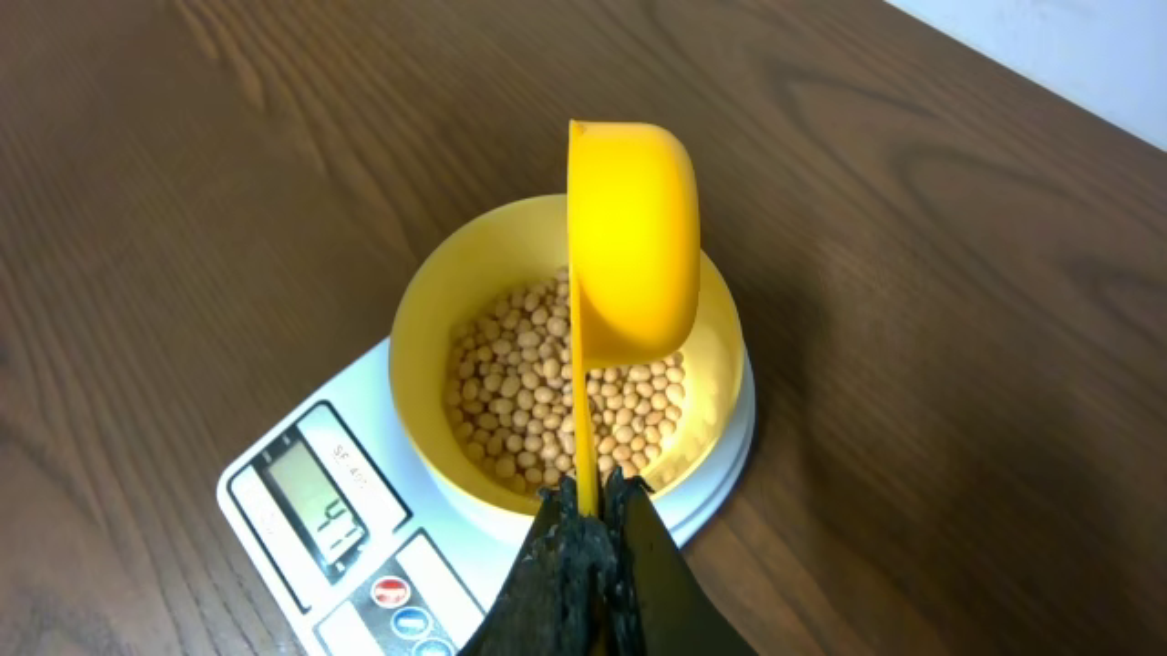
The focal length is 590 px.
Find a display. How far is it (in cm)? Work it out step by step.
Position in the image: (330, 522)
Endpoints: (295, 515), (335, 489)
Span in pixels = √((335 - 295)² + (515 - 489)²) = 48 px
Actual span ≈ 1.9 cm
Depth = focal length × actual span / span in pixels = 590 × 1.9 / 48 = 23.4 cm
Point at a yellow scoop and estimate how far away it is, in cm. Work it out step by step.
Position in the image: (633, 230)
Endpoints: (633, 124), (633, 363)
Span in pixels = 363 - 124 = 239 px
Actual span ≈ 5.6 cm
Depth = focal length × actual span / span in pixels = 590 × 5.6 / 239 = 13.8 cm
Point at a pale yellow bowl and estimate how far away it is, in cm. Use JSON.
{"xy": [504, 252], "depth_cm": 23.4}
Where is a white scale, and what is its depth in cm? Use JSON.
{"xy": [383, 567], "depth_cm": 23.0}
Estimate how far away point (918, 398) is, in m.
0.27
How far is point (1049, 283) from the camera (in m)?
0.30
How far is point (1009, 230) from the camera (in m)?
0.31
